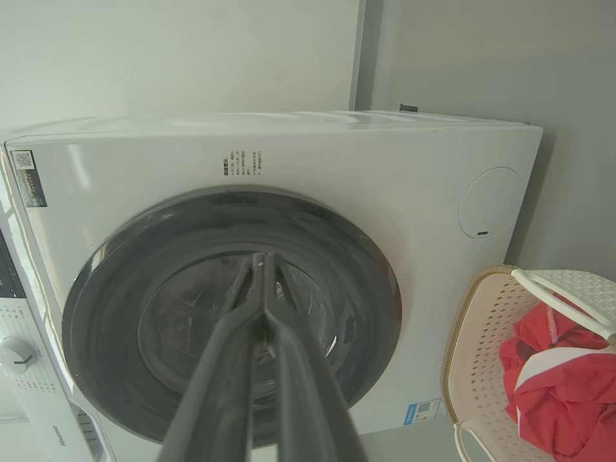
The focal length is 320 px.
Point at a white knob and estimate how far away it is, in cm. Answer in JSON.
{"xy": [13, 354], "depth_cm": 48.4}
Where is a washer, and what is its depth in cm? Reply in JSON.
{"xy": [105, 215], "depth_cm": 40.5}
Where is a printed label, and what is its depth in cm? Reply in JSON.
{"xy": [423, 411], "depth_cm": 66.9}
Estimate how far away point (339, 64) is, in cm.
96.1
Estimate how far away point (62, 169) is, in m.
0.378
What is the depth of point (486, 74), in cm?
58.1
